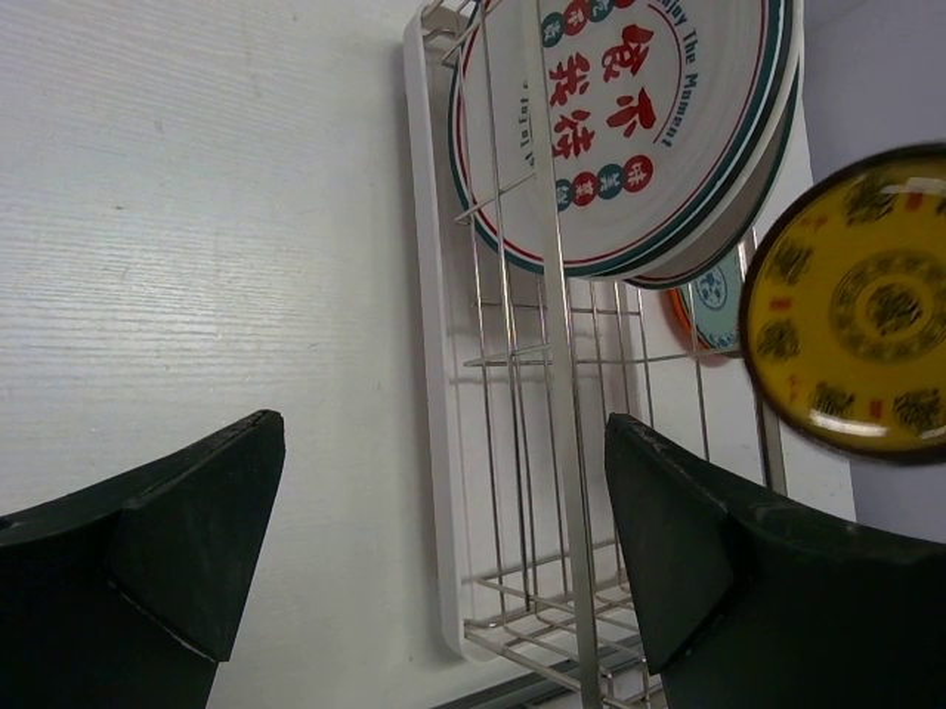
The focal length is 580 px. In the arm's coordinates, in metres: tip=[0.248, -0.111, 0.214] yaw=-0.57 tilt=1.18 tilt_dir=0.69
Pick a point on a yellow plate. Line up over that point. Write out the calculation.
Yellow plate: at (843, 310)
Spot straight below the gripper: (231, 448)
Gap right in the picture ≈ 0.226 m
Gap up in the picture ≈ 0.066 m
Picture right, in the arm's axes = (cos(yaw), sin(yaw)) = (cos(-0.57), sin(-0.57)) = (0.842, -0.540)
Picture up, in the arm's axes = (-sin(yaw), cos(yaw)) = (0.540, 0.842)
Move = gap right × picture right + gap up × picture up = 0.226 × (0.842, -0.540) + 0.066 × (0.540, 0.842) = (0.226, -0.066) m
Target = tip + move = (0.248, -0.111) + (0.226, -0.066) = (0.474, -0.177) m
Distance to move = √(0.226² + (-0.066)²) = 0.235 m
Lined up before moving (within 0.02 m)? 0.235 ≥ 0.02, so no
